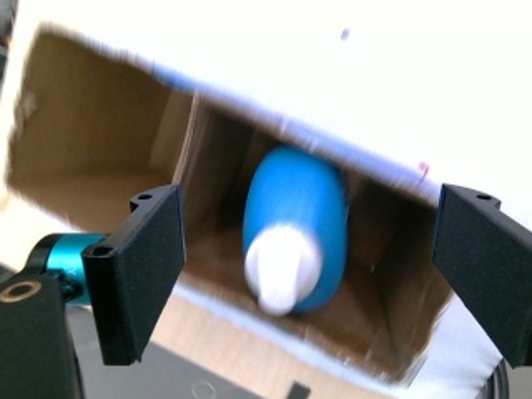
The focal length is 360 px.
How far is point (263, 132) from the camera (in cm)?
33.4
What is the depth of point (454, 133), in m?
0.310
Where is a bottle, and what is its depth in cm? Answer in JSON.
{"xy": [296, 201], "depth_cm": 16.5}
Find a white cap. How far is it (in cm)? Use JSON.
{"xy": [283, 255], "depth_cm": 14.4}
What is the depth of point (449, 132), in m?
0.310
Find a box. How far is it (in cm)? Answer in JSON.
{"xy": [117, 135], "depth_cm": 29.6}
